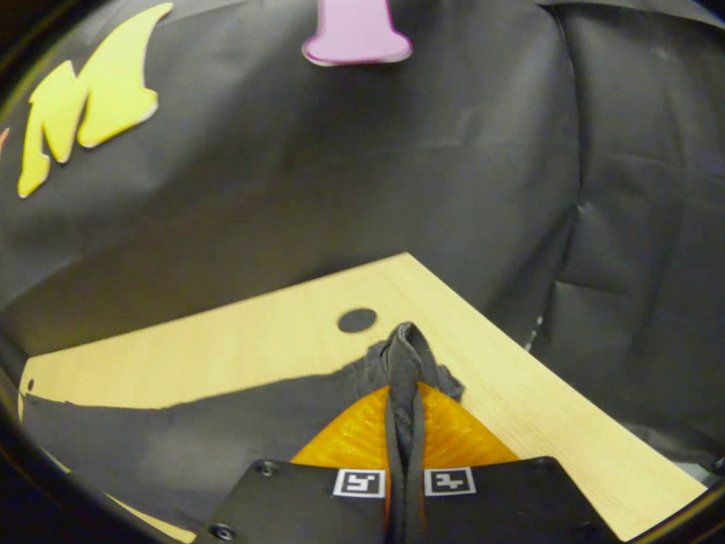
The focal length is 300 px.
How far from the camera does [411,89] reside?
0.319 metres

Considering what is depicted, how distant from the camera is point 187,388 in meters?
0.251

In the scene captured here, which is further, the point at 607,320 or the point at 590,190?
the point at 607,320

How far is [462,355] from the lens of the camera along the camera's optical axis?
0.238 meters

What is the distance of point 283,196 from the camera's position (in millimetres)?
356

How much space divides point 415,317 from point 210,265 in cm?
28.5

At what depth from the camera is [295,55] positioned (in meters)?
0.254

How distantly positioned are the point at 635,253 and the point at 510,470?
0.580 m

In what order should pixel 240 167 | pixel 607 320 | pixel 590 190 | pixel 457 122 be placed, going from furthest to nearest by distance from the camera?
pixel 607 320 → pixel 590 190 → pixel 457 122 → pixel 240 167

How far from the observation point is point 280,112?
29.2 cm

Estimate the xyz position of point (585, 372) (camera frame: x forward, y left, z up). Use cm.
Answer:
(53.7, -54.3, -29.1)

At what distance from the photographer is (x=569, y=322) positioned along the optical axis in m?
0.538

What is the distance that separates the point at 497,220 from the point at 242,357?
0.433 metres

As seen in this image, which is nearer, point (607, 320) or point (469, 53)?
point (469, 53)

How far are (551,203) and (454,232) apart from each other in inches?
7.81

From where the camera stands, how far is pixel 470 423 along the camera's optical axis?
9.5 centimetres

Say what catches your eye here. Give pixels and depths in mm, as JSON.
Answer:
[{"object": "light wooden table", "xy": [243, 344], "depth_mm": 311}]

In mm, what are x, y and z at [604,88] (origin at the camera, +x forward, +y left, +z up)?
(280, -406, 370)
